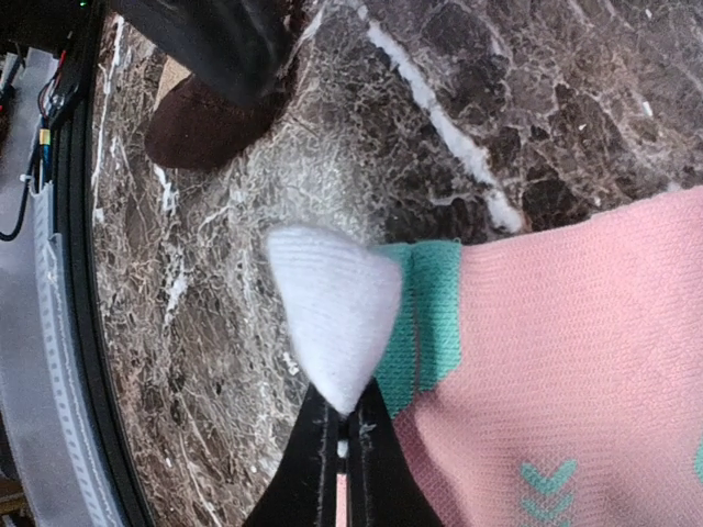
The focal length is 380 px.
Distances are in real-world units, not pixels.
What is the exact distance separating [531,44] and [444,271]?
6.9 cm

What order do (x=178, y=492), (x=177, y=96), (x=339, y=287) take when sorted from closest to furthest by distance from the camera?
1. (x=339, y=287)
2. (x=177, y=96)
3. (x=178, y=492)

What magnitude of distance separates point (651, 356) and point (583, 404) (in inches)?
0.76

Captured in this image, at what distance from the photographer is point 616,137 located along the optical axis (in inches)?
2.90

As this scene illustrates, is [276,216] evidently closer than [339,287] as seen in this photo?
No

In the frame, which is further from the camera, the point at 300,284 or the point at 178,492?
the point at 178,492

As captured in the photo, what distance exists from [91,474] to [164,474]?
11.5 centimetres

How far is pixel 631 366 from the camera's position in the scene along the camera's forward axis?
6.4 centimetres

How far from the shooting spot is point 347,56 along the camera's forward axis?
11.2 cm

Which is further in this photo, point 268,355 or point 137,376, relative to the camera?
point 137,376

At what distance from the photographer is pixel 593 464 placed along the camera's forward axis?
0.217ft

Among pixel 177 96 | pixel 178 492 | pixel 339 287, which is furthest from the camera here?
pixel 178 492

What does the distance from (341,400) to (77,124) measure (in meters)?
0.282

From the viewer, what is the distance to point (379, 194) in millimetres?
106

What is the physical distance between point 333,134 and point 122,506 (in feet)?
0.893

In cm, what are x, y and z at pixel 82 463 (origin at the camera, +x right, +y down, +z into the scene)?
(-20.1, 15.6, 21.8)

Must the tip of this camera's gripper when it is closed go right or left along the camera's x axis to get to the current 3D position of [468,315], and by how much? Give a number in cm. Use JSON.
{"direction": "right", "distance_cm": 2.9}

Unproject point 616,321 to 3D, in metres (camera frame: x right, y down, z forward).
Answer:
(0.060, 0.012, 0.067)

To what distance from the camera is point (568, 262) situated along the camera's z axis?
0.074 m

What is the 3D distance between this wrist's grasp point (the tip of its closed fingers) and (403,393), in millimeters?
17

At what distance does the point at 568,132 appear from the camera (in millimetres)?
80

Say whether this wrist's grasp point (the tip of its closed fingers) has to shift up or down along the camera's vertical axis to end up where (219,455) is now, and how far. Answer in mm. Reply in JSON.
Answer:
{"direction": "down", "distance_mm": 51}

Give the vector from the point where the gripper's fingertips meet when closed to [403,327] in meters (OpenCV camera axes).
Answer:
(0.014, -0.015, 0.009)

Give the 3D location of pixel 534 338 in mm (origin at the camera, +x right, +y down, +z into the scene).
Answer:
(44, 17, 76)

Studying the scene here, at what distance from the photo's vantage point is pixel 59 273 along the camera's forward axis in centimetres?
22.2

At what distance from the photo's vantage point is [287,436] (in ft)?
0.400
